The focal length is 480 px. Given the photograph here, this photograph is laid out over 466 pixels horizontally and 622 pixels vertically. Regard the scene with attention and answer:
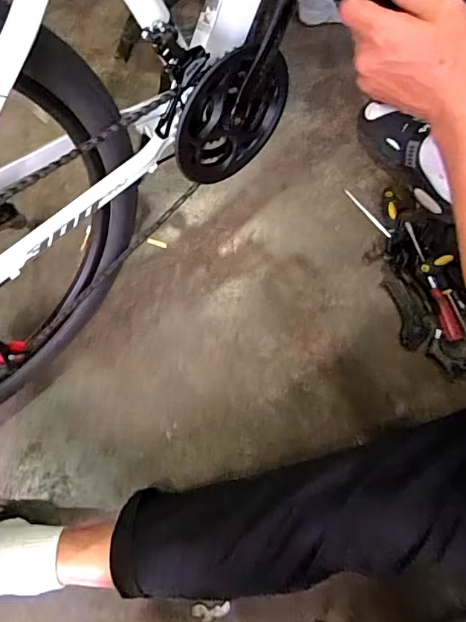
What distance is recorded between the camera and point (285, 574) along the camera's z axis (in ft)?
1.991

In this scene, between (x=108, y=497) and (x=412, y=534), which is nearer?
(x=412, y=534)

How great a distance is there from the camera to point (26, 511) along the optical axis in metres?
0.721

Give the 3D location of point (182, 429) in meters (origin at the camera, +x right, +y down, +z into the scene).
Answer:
(-0.084, 0.175, 0.776)

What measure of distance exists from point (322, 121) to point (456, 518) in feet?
2.208

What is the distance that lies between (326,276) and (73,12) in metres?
0.771

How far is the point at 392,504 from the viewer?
0.548 metres

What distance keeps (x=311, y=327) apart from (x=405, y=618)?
1.288ft

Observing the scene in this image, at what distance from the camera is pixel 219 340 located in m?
0.822

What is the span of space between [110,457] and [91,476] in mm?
38

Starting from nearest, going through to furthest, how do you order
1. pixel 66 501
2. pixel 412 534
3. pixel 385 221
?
pixel 412 534 → pixel 66 501 → pixel 385 221

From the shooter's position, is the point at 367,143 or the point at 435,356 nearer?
the point at 435,356

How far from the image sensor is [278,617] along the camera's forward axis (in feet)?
2.478

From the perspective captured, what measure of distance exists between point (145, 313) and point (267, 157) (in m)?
0.368

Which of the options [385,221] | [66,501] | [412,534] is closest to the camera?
[412,534]

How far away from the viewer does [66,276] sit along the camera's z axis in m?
0.825

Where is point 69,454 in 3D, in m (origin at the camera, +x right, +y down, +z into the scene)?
(-0.260, 0.216, 0.765)

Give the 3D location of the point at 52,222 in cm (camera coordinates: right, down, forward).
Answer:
(-19.1, -9.5, 47.6)

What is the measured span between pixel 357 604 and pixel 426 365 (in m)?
0.343

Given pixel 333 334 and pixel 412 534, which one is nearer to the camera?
pixel 412 534

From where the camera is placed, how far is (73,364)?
78.7cm

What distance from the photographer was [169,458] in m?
0.768

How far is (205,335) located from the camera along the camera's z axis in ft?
2.696
